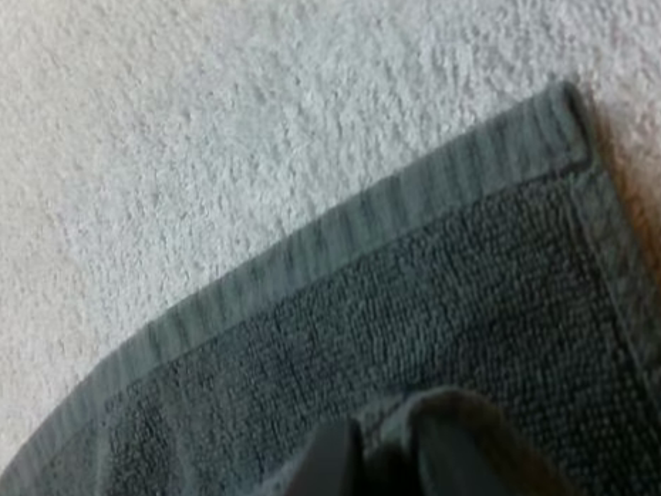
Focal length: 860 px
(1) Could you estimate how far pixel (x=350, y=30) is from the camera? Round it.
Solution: 20 cm
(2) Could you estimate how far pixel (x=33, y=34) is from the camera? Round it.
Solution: 29 cm
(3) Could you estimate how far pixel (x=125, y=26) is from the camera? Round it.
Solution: 26 cm
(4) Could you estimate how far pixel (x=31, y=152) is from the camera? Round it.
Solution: 30 cm
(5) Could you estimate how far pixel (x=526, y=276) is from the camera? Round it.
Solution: 13 cm
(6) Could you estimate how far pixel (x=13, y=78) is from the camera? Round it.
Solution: 30 cm
